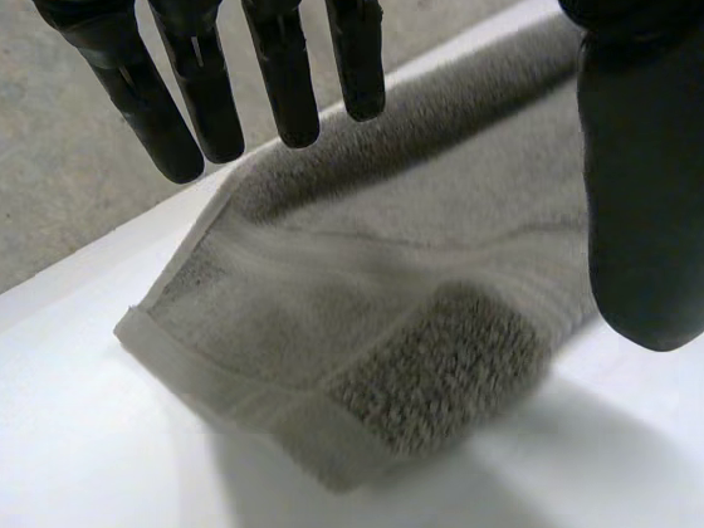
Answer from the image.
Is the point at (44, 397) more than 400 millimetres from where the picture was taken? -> No.
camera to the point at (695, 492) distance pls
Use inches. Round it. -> 4 inches.
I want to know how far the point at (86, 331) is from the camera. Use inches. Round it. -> 13 inches.
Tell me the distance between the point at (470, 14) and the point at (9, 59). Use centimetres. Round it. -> 57 centimetres.
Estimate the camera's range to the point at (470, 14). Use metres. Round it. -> 0.69 metres.
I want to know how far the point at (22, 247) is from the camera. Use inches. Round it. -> 21 inches.
